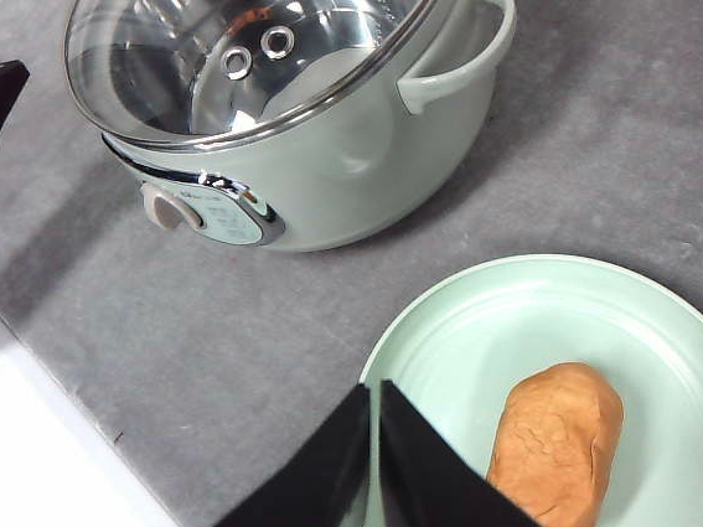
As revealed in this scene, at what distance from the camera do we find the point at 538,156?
36.3cm

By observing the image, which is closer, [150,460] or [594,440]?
[594,440]

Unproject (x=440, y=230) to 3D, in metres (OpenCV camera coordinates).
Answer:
(0.059, -0.022, 0.366)

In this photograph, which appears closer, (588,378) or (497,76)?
(588,378)

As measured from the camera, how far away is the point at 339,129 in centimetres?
27.2

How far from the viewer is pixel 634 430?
0.278 meters

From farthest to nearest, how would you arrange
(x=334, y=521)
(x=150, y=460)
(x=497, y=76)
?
(x=497, y=76) → (x=150, y=460) → (x=334, y=521)

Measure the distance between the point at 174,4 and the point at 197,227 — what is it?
17.0cm

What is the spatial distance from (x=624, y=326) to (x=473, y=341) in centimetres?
8.1

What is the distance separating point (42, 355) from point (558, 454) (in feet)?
1.246

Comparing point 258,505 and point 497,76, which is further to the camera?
point 497,76

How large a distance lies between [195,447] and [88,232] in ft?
0.718

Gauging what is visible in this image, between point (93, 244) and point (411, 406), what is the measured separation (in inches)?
16.63

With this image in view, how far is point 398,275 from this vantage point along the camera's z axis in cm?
36.3

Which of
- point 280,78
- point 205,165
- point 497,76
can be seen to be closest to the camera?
point 205,165

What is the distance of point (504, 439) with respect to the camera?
250mm

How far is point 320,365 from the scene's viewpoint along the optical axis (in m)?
0.356

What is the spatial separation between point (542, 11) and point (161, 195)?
0.301 meters

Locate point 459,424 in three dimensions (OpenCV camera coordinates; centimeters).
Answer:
(6.0, 9.0, 30.9)

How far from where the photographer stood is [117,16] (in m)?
0.369

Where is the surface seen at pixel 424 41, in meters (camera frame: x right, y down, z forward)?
(0.035, -0.105, 0.266)

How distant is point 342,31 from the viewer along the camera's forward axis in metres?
0.423

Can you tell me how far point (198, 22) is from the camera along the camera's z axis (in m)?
0.417
